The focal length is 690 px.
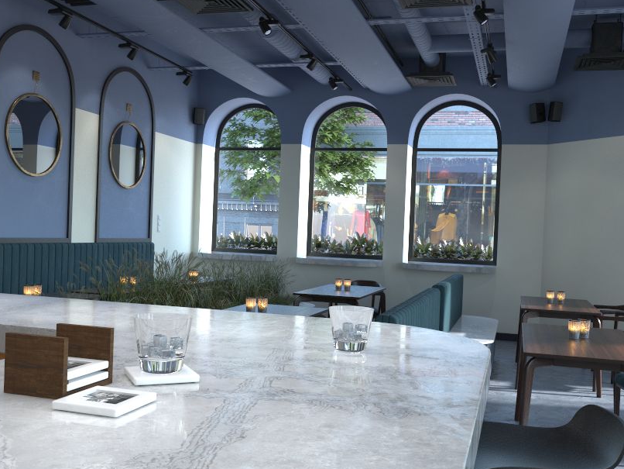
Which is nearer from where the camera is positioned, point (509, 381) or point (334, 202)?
point (509, 381)

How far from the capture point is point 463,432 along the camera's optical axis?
101cm

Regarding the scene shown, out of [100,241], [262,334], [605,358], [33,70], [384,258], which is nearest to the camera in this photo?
[262,334]

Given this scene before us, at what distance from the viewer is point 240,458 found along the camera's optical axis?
852mm

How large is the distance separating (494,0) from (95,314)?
6.37 metres

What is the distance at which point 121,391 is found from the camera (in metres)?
1.12

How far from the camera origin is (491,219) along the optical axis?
9931mm

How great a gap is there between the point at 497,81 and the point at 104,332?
9010 mm

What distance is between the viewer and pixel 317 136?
421 inches

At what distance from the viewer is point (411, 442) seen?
947 millimetres

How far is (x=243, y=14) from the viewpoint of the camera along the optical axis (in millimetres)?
7062

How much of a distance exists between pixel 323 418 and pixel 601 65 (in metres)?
7.76

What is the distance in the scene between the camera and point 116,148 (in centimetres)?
861

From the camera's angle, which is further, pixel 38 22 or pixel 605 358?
pixel 38 22

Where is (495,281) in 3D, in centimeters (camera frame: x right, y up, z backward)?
(253, -65, -943)

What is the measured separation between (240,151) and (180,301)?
5.65 meters

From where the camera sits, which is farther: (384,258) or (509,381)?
(384,258)

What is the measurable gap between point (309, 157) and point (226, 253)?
1.96 metres

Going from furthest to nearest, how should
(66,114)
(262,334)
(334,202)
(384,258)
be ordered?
(334,202) > (384,258) > (66,114) > (262,334)

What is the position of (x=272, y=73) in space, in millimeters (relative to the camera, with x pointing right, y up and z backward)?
(-601, 2426, -10384)

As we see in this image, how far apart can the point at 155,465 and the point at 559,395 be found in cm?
597

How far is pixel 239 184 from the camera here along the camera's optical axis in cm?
1106

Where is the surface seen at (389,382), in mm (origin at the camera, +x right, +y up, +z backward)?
(151, -286, -1325)
